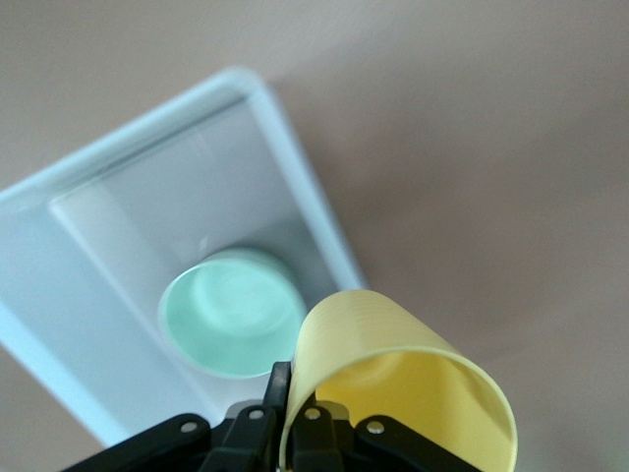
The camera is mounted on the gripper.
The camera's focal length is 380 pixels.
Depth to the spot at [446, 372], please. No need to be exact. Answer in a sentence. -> The image puts the spot at [446, 372] at a depth of 176 mm.
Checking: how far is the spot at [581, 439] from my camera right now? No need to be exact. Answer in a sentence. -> From where the picture was taken, the spot at [581, 439] is about 441 mm away.
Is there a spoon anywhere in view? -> No, there isn't.
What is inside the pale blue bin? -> A mint-green cup is inside the pale blue bin.
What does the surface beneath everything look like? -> A plain, beige-brown surface
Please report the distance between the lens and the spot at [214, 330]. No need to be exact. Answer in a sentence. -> The camera sees the spot at [214, 330] at a depth of 367 mm.
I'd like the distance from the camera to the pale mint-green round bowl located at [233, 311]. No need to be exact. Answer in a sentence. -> Along the camera's viewing axis, the pale mint-green round bowl located at [233, 311] is 368 mm out.
